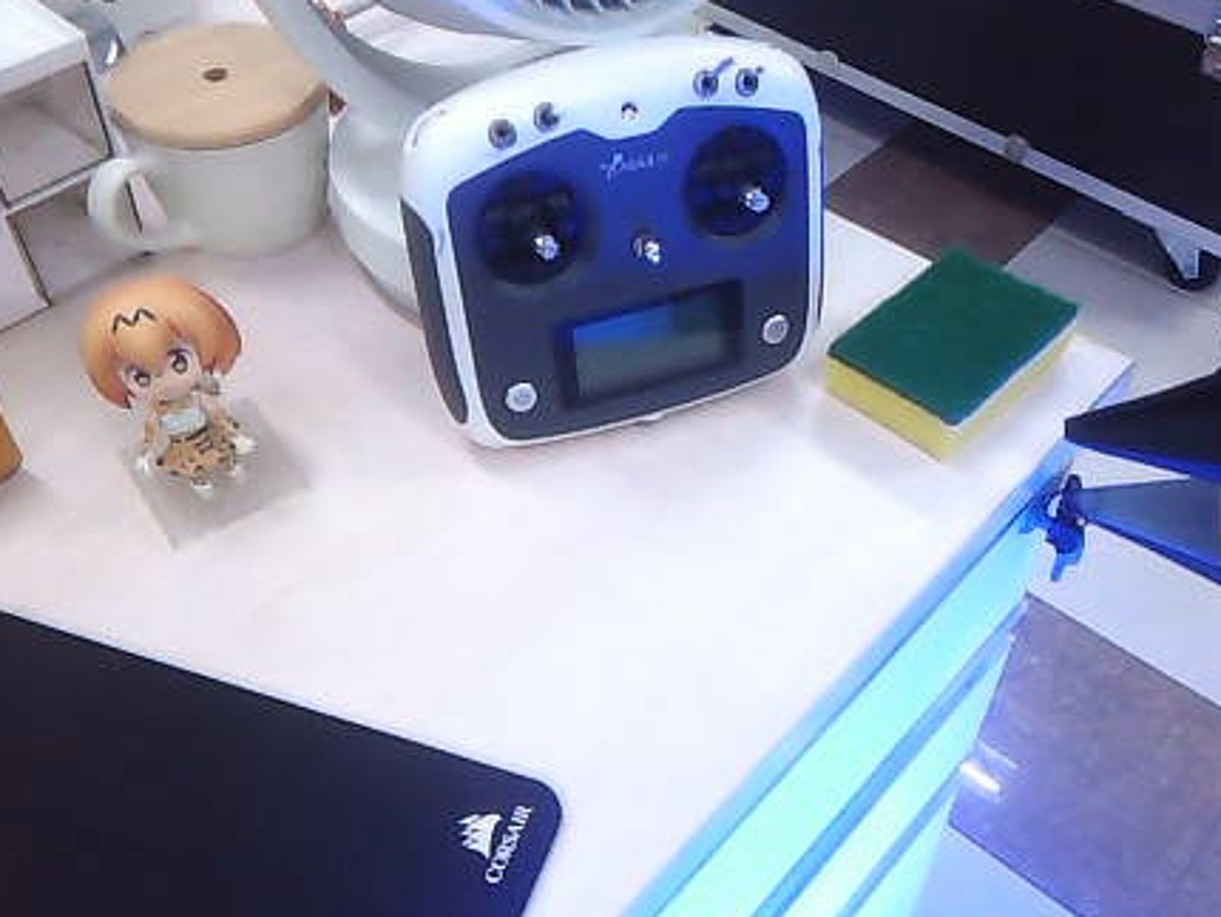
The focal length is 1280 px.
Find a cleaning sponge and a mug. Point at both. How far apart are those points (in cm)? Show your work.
Cleaning sponge: pixel (966, 336), depth ≈ 58.4 cm
Mug: pixel (245, 197), depth ≈ 63.5 cm
Difference across the image ≈ 35.0 cm
Depth difference = 63.5 - 58.4 = 5.1 cm
Total distance = √(difference across the image² + depth difference²) = √(35.0² + 5.1²) = 35.4 cm
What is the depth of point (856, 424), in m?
0.584
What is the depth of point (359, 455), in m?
0.572
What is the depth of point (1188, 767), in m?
1.338
